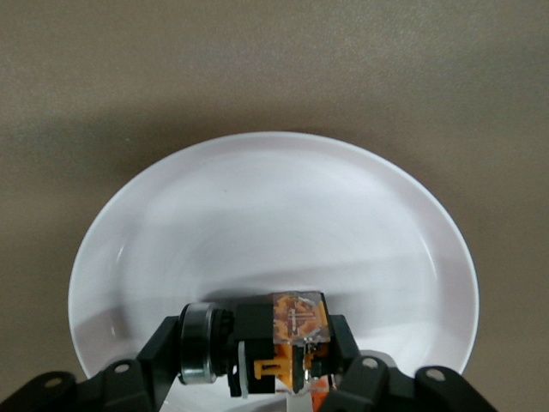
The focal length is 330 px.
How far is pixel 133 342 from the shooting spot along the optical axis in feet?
0.546

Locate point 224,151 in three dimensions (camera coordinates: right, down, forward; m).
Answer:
(-0.021, -0.022, 0.131)

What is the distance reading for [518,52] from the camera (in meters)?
0.132

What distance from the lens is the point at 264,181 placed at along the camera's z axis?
0.468 feet

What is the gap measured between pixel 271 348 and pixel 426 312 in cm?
8.3

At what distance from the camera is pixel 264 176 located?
0.463ft

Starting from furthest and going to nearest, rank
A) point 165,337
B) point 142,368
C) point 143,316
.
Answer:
point 143,316 > point 165,337 > point 142,368

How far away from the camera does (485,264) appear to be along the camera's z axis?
0.533ft

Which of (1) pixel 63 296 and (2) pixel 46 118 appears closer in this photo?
(2) pixel 46 118

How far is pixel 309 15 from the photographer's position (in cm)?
12.8

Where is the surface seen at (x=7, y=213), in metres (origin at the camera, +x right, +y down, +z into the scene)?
(-0.126, 0.003, 0.154)

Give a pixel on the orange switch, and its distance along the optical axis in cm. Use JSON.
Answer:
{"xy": [286, 339], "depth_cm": 13.2}

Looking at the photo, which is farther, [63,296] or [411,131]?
[63,296]

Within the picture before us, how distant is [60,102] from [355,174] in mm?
128

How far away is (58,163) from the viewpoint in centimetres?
14.7

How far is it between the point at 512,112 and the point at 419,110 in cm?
4.0

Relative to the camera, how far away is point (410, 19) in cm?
12.9

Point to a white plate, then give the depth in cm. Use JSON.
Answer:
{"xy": [274, 206], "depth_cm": 14.8}

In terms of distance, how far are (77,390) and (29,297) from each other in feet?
0.294
